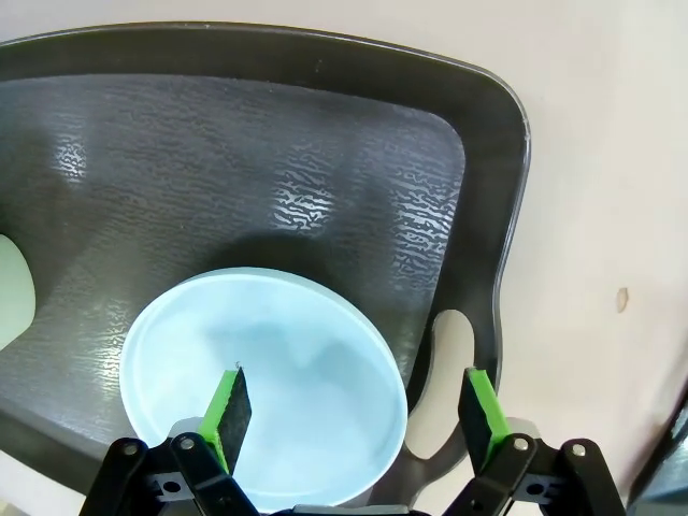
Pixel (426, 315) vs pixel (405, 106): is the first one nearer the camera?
No

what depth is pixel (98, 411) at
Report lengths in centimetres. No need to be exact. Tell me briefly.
Pixel (98, 411) sits about 20cm away.

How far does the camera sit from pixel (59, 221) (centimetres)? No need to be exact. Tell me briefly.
It's about 17cm away.

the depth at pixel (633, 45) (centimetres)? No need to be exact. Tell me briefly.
That's 15cm.

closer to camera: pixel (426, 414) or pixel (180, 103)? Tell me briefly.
The nearer one is pixel (180, 103).

